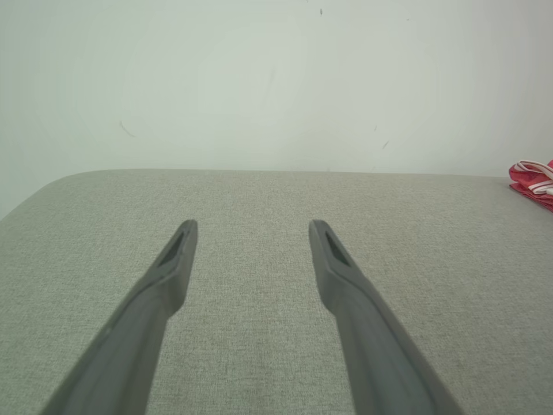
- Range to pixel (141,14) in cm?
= 46.0
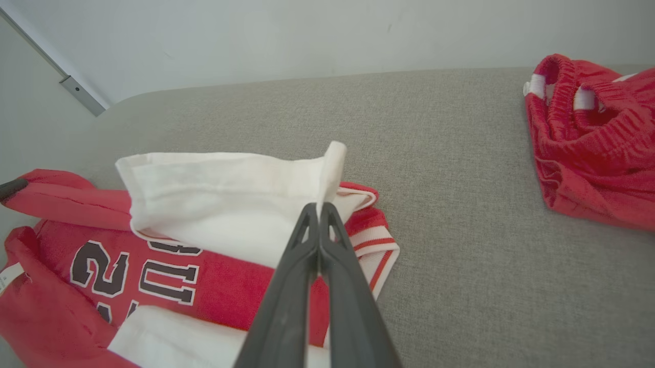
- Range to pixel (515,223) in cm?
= 15.4
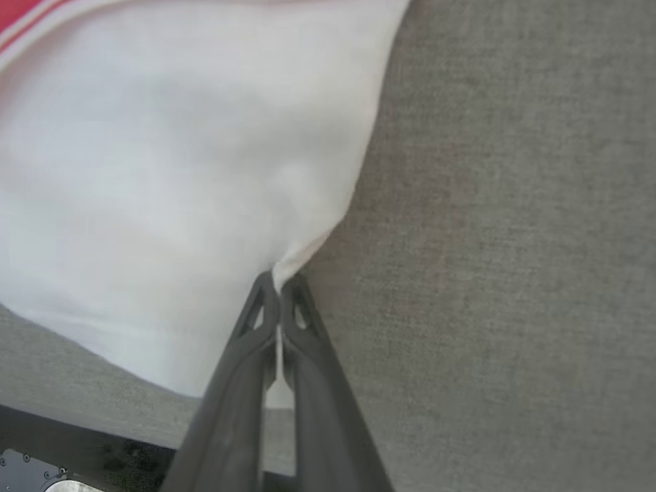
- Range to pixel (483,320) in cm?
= 9.3
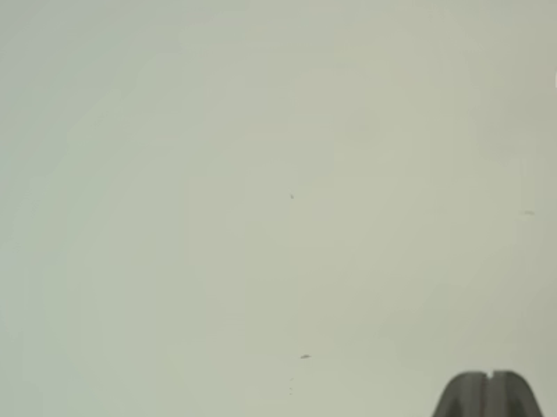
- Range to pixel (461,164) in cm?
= 56.3
